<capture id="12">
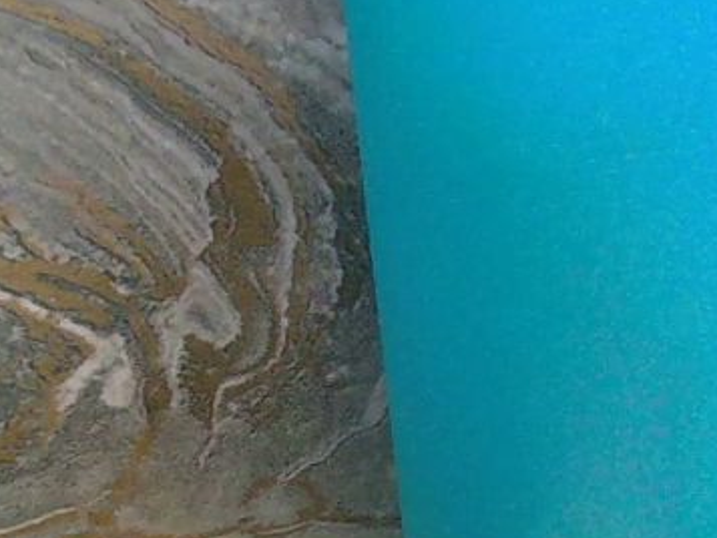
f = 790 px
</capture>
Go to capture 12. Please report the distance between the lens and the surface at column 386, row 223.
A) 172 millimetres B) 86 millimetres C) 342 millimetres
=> B) 86 millimetres
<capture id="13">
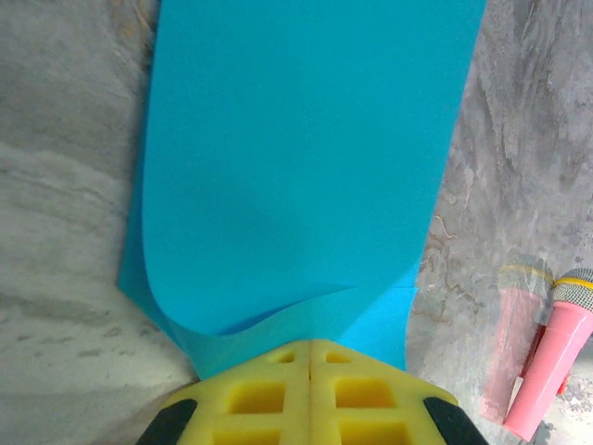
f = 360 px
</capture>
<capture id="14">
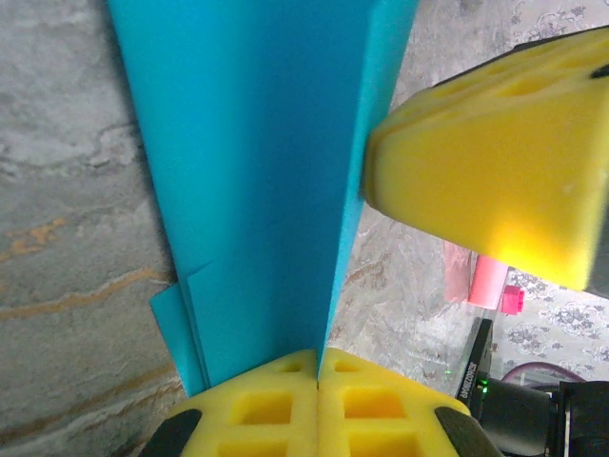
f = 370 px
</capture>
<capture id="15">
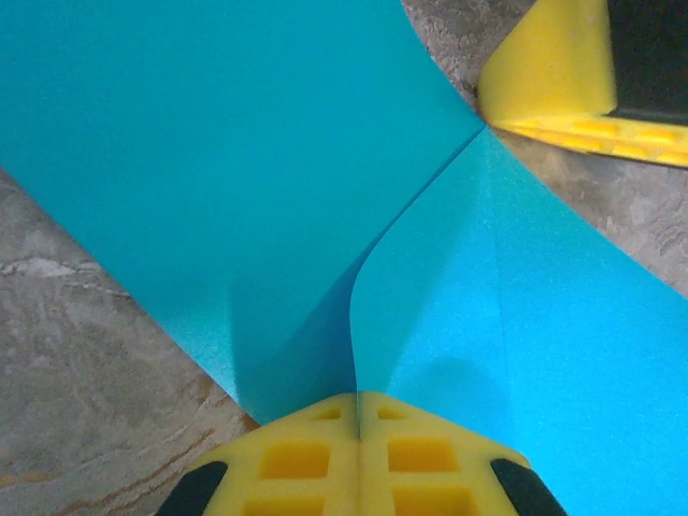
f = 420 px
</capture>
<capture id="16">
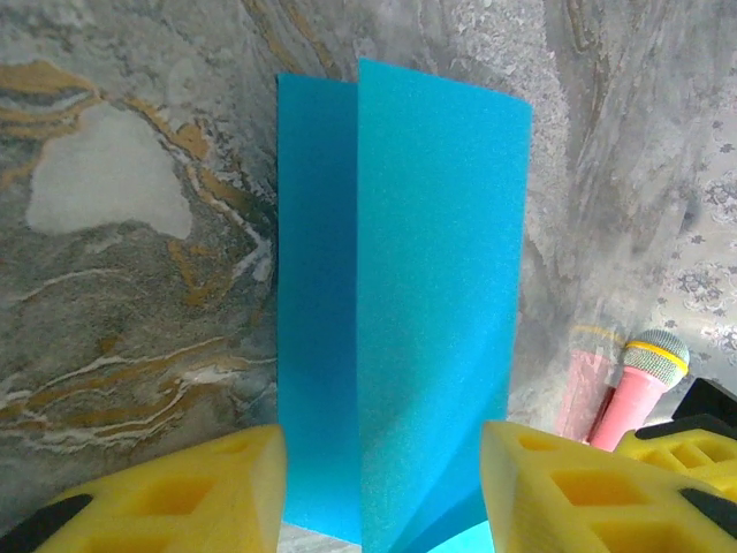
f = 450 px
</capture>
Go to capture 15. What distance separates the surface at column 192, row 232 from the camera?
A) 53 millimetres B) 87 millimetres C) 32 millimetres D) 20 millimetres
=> B) 87 millimetres
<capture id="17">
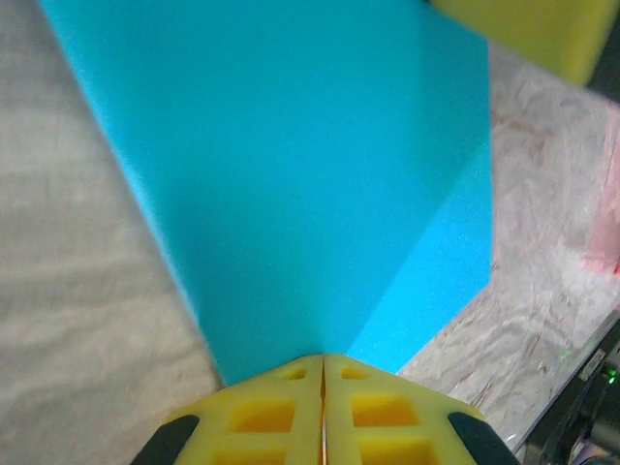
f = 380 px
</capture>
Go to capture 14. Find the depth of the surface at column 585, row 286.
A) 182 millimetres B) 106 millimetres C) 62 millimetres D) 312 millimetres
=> C) 62 millimetres
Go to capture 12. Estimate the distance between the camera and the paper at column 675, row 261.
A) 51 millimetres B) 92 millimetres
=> B) 92 millimetres
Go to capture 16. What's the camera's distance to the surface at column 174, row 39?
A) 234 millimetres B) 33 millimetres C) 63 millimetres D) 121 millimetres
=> C) 63 millimetres
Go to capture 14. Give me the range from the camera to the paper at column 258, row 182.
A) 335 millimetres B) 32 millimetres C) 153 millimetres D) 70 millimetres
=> D) 70 millimetres
